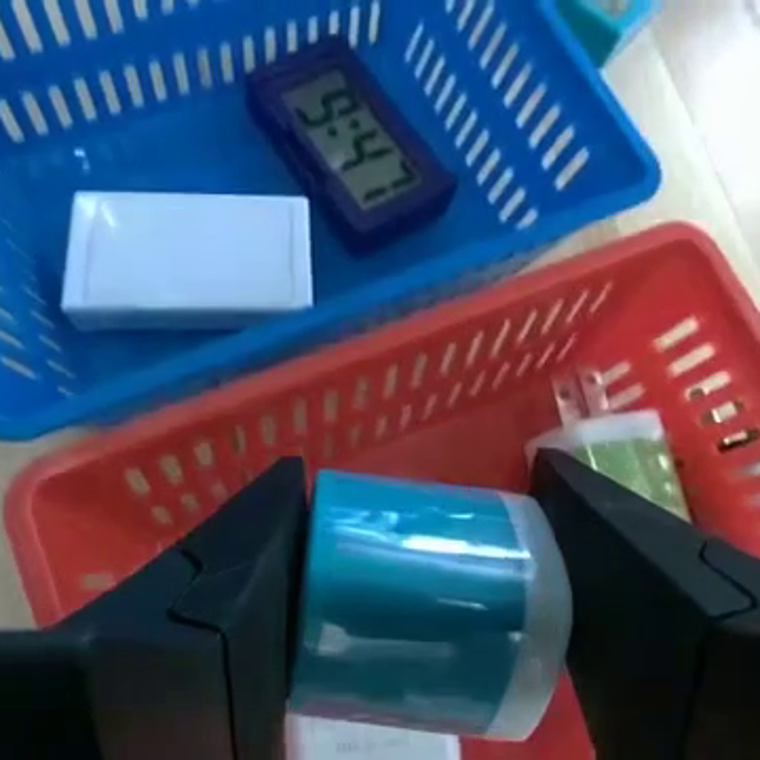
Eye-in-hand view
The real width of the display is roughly 3.5 cm.
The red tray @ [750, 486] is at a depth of 16.0 cm.
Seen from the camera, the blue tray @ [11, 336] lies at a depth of 14.9 cm.
